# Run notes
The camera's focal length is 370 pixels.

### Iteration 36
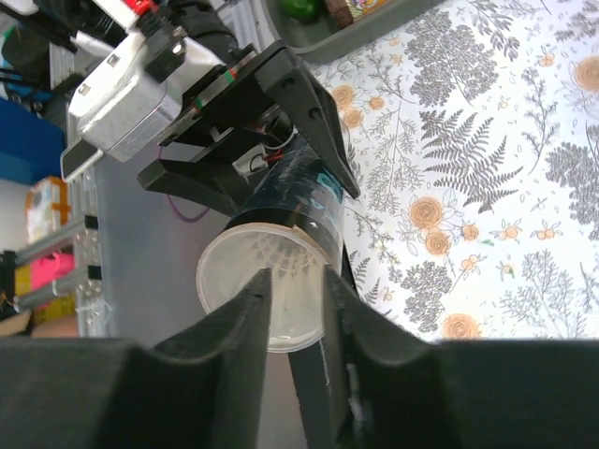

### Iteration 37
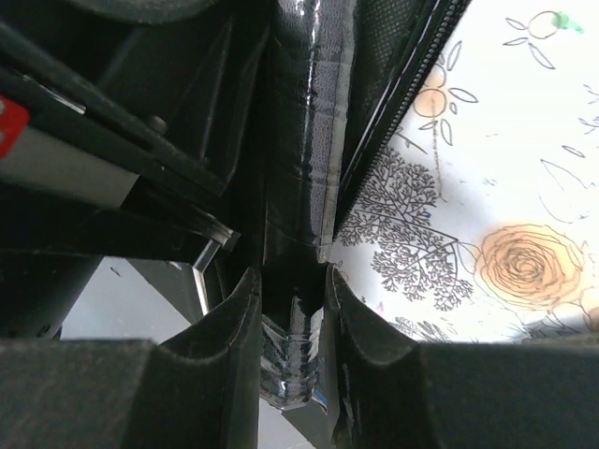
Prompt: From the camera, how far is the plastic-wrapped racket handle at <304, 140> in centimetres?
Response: It's about 11.6cm away.

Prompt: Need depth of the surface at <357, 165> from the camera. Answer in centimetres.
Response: It's about 15.7cm away.

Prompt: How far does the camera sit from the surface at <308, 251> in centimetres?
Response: I'd say 13.1cm.

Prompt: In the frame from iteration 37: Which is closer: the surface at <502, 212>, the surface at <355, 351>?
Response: The surface at <355, 351>, it seems.

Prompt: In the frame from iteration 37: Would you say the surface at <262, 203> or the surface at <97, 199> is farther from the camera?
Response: That would be the surface at <262, 203>.

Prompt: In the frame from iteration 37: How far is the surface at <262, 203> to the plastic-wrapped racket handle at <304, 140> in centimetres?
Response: Straight line: 3.1cm.

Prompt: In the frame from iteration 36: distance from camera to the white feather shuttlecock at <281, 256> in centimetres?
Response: About 19.5cm from the camera.

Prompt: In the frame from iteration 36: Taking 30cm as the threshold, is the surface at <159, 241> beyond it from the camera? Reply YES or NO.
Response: YES

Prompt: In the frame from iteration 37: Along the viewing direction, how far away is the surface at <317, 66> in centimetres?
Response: The depth is 10.7cm.

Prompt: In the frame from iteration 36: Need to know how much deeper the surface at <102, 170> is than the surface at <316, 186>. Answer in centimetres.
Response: The surface at <102, 170> is 56.9cm farther back.

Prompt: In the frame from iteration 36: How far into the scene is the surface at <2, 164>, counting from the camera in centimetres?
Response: 187.1cm.

